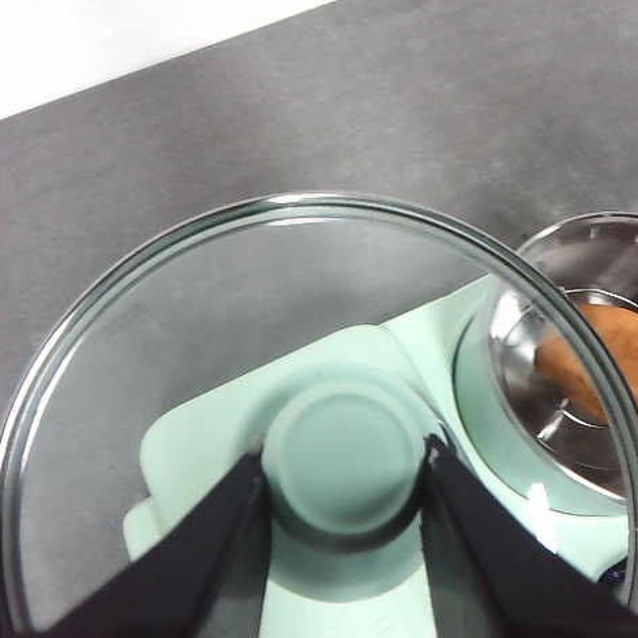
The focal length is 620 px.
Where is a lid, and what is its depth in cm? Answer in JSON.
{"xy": [295, 325], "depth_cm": 46.4}
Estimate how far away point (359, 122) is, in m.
0.529
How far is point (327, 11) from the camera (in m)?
0.574
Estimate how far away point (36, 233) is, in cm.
48.4
